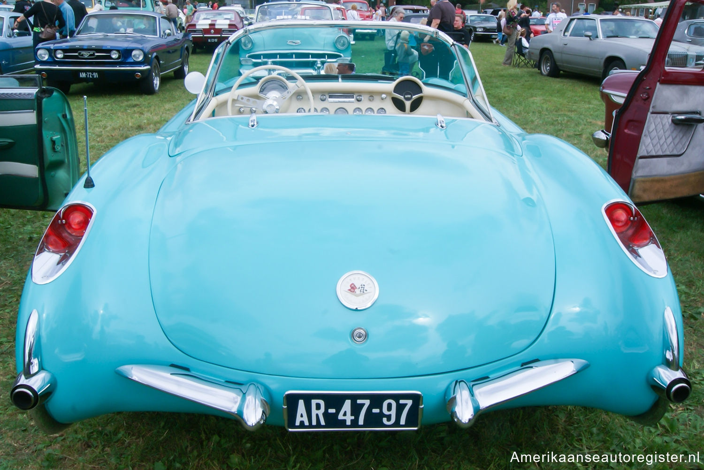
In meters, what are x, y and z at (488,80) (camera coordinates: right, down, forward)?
(2.92, -3.30, 12.41)

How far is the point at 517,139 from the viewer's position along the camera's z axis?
2816mm

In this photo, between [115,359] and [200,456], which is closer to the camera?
[115,359]

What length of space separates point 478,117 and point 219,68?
153cm

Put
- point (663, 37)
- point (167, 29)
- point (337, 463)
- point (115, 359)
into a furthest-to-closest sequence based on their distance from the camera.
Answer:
point (167, 29) → point (663, 37) → point (337, 463) → point (115, 359)

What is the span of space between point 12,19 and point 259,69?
10.5 m

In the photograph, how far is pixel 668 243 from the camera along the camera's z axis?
13.4 feet

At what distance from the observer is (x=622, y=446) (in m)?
2.21

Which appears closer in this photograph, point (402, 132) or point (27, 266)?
point (402, 132)

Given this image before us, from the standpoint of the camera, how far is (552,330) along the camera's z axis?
1708mm

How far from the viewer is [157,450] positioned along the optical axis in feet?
7.08

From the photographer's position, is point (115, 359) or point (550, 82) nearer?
point (115, 359)

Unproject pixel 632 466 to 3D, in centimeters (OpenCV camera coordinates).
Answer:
(102, 84, 211)

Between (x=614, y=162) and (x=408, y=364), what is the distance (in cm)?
292

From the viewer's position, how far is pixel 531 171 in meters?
2.30

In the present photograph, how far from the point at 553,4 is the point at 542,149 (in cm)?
1926

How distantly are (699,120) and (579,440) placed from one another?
2518 millimetres

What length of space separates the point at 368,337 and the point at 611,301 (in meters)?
0.77

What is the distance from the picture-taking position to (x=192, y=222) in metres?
1.89

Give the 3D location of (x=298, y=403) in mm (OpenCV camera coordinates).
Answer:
(-147, 463, 1597)

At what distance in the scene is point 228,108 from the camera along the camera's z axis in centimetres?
300

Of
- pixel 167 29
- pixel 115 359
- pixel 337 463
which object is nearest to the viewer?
pixel 115 359

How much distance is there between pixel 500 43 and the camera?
81.5 ft
